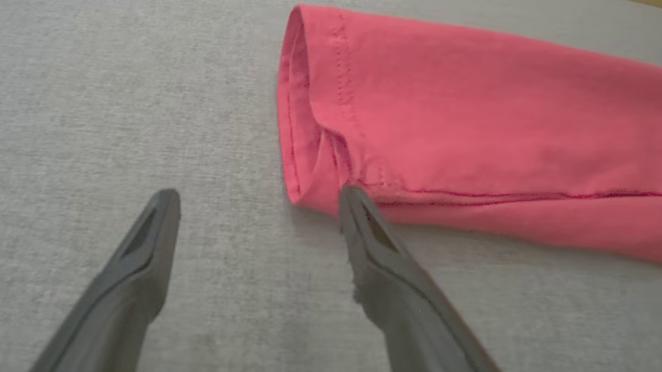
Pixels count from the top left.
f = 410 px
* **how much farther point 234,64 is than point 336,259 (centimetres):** 4.7
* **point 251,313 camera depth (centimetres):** 12.3
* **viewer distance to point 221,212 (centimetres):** 13.9
